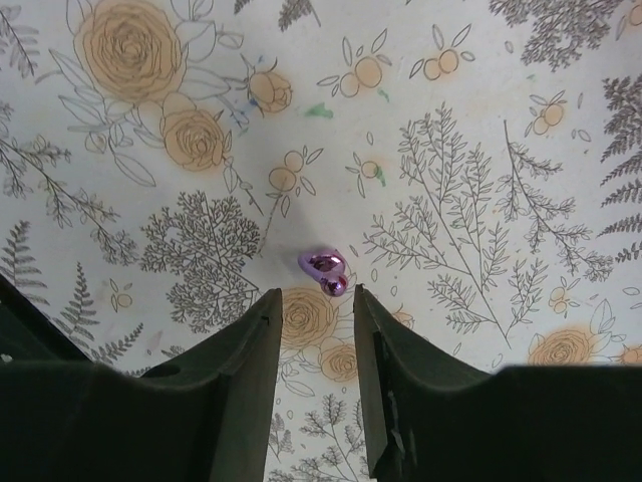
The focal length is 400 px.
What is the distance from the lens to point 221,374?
0.070 m

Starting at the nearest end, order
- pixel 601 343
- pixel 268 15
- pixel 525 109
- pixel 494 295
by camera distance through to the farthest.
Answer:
pixel 268 15 → pixel 525 109 → pixel 494 295 → pixel 601 343

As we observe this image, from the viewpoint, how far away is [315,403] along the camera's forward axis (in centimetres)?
24.1

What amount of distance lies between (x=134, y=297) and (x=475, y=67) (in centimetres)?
19.8

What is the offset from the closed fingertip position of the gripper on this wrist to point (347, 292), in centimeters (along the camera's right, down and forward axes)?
(1.6, 0.7, 6.5)

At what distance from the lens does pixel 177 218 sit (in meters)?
0.187

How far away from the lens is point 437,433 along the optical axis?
0.172 ft

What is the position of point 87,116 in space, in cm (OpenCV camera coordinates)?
(-9.9, -5.4, 16.6)

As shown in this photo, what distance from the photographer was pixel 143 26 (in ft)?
0.511

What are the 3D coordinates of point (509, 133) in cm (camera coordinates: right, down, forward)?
(9.2, -5.5, 19.1)

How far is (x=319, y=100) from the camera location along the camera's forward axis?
6.88 inches

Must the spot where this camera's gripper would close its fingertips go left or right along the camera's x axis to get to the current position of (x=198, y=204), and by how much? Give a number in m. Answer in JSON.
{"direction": "left", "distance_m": 0.057}

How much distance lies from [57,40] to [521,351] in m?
0.288

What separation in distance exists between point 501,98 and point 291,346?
16.7 centimetres

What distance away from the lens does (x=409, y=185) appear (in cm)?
19.5

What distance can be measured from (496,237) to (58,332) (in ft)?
0.775

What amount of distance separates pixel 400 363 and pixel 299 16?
0.146 m

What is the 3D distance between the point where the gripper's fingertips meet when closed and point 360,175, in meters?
0.070

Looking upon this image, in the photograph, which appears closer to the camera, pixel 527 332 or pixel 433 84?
pixel 433 84

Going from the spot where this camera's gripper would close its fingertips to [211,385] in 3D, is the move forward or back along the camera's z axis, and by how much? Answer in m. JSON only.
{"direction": "back", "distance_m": 0.090}

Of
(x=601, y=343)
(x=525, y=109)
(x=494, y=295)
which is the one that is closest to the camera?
(x=525, y=109)

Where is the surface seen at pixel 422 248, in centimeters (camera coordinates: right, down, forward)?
(5.4, 0.2, 20.9)

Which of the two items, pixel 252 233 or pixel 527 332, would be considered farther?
pixel 527 332

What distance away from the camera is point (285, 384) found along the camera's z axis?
0.233m

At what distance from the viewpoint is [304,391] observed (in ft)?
0.776

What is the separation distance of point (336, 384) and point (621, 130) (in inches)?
8.09

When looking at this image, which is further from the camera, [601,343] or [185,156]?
[601,343]
